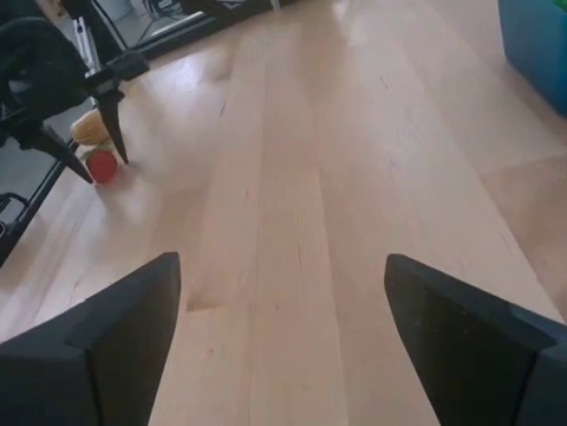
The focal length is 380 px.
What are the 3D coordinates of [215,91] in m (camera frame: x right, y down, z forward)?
(-0.085, -0.151, 0.470)

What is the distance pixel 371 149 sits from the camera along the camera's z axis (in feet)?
0.965

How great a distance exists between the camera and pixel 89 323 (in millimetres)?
63

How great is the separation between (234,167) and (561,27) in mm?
236

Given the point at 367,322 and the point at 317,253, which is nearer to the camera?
the point at 367,322

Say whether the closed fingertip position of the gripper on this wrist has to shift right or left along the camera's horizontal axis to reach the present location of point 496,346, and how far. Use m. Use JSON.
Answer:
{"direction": "right", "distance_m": 0.036}

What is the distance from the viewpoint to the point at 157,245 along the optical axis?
0.303 meters

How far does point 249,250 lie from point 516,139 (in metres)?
0.185

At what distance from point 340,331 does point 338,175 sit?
12.8 centimetres

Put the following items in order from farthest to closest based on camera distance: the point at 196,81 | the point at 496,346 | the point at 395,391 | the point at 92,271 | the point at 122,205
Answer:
the point at 196,81
the point at 122,205
the point at 92,271
the point at 395,391
the point at 496,346

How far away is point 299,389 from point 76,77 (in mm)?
329

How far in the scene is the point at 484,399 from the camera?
7.3 centimetres

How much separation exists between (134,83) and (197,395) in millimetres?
566

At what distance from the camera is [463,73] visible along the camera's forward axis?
317mm

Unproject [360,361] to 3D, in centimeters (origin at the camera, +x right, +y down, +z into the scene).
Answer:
(3.5, 6.8, 17.9)

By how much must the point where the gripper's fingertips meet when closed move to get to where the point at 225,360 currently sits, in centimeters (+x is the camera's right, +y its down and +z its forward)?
(-3.3, 6.1, 9.4)

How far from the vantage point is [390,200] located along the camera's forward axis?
0.824 ft

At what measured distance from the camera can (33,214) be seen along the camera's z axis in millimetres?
419

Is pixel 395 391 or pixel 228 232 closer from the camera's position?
pixel 395 391

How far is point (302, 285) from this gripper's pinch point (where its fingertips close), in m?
0.117

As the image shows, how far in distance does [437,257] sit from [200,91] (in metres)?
0.383

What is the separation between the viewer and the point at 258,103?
407 millimetres

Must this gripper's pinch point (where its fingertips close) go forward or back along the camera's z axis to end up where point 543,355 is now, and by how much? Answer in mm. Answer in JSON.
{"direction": "back", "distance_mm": 49}

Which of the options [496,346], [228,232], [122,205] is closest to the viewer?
[496,346]

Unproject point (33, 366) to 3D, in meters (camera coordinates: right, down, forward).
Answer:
(-0.030, 0.018, 0.043)

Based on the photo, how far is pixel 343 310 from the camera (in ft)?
0.663

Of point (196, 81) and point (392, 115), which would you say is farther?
point (196, 81)
